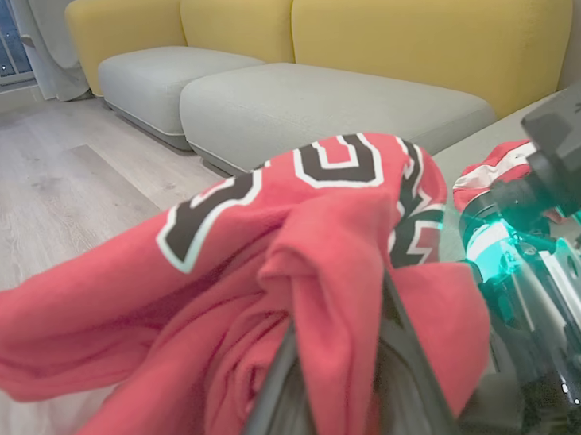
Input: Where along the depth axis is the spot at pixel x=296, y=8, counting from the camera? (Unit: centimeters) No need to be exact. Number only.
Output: 175
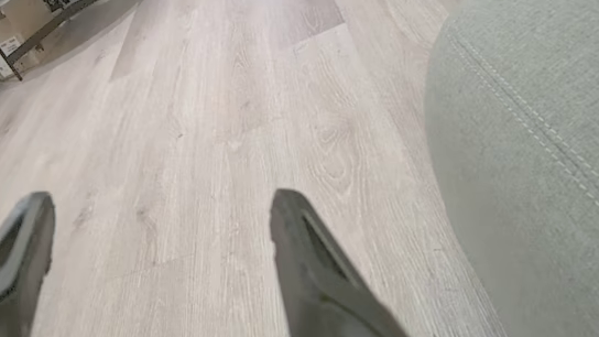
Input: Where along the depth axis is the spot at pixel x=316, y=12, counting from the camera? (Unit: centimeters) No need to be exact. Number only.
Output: 141
